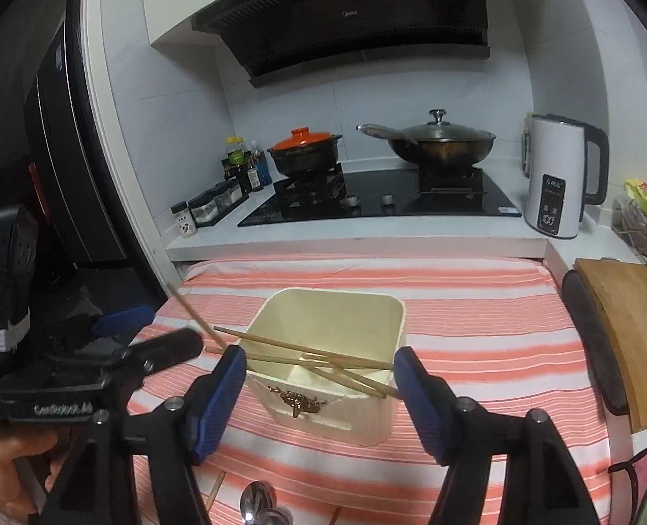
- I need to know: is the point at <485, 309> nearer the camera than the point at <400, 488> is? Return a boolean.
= False
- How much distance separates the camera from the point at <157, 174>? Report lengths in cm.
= 72.8
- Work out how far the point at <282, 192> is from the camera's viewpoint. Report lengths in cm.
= 83.4
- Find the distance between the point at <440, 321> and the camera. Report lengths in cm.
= 39.1
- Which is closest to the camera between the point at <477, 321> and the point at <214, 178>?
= point at <477, 321>
